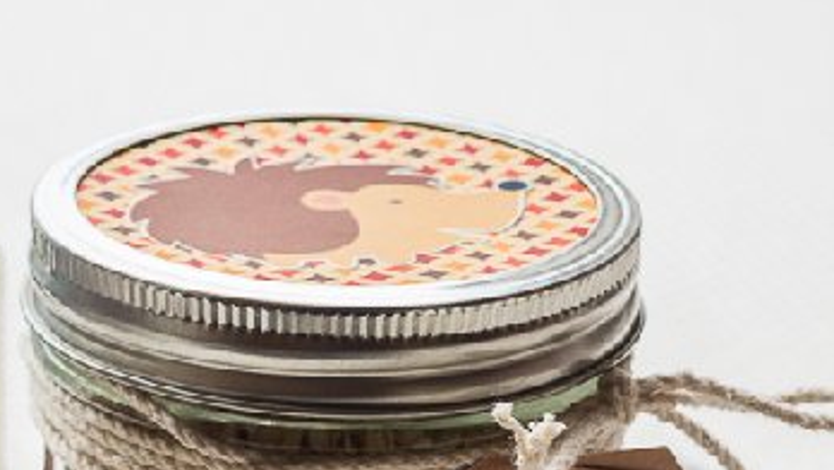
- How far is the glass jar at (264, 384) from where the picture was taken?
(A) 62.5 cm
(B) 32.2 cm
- A
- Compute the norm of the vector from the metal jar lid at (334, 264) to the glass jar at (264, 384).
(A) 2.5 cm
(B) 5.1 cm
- A
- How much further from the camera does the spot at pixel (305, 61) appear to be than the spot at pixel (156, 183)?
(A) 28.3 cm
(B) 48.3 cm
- B
